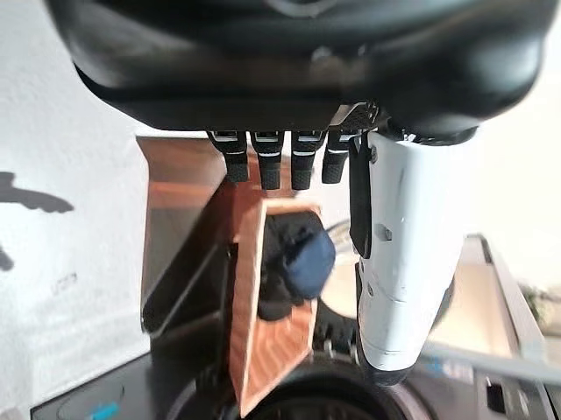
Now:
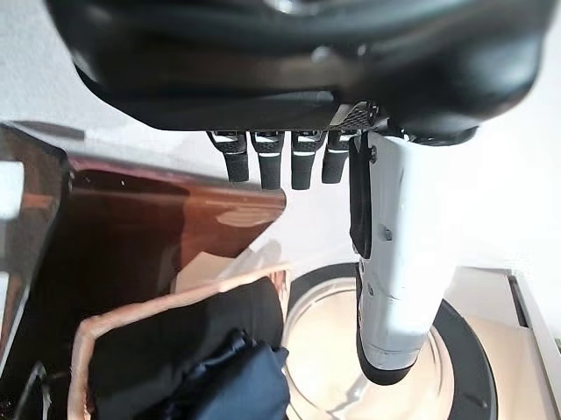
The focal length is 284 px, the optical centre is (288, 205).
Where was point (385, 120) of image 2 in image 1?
on the gripper
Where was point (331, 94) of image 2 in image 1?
on the gripper
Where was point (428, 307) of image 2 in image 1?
on the gripper
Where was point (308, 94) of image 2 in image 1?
on the gripper
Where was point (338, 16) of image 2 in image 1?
on the gripper
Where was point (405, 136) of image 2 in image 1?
on the gripper
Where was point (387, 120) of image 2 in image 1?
on the gripper
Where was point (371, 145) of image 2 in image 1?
on the gripper
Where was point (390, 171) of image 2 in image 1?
on the gripper
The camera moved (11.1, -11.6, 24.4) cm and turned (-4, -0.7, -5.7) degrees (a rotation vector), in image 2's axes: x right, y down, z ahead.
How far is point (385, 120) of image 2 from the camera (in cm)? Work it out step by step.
Match in image 1: it moves with the camera, so can't triangulate
Estimated depth ≈ 6.2 cm
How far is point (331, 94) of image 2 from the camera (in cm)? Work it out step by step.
Match in image 1: it moves with the camera, so can't triangulate
Estimated depth ≈ 5.9 cm
